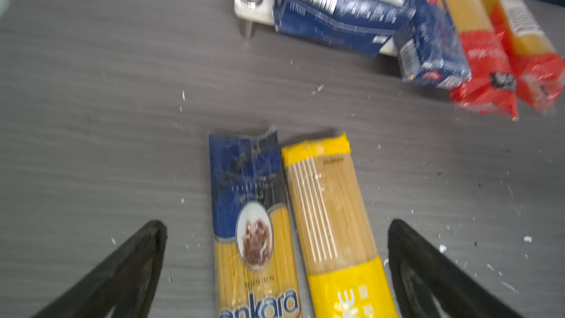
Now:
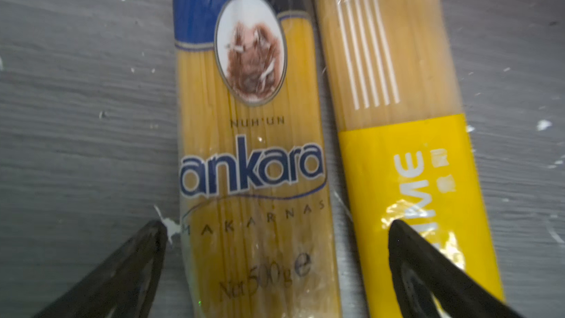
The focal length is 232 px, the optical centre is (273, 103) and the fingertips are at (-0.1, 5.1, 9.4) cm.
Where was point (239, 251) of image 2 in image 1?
out of view
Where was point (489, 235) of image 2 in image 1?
out of view
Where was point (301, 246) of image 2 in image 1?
out of view
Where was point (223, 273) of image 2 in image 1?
out of view
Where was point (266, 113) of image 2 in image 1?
[264, 275]
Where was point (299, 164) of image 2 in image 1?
[283, 305]
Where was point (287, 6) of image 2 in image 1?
[272, 202]
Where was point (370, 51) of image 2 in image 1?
[319, 224]
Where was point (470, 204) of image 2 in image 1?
out of view
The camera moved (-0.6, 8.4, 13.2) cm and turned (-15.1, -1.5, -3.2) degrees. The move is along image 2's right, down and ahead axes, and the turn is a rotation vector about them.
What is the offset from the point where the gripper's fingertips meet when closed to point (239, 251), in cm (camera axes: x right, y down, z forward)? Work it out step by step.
Same point in image 1: out of view, so can't triangulate
Estimated depth ≈ 10.2 cm
Right of the camera ≈ -1.5 cm
Down from the camera ≈ 6.1 cm
From the fingertips = (right, down, depth) − fingertips = (-1.5, 6.1, 10.2) − (-0.1, 5.1, 9.4) = (-1.4, 1.0, 0.8) cm
Between the fingers? maybe
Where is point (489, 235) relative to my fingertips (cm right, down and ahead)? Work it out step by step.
Same point in image 1: out of view, so can't triangulate
Estimated depth ≈ 13.3 cm
Right of the camera ≈ 12.4 cm
Down from the camera ≈ 7.1 cm
From the fingertips = (right, down, depth) − fingertips = (12.4, 7.1, 13.3) − (-0.1, 5.1, 9.4) = (12.5, 2.0, 3.9) cm
Between the fingers? no
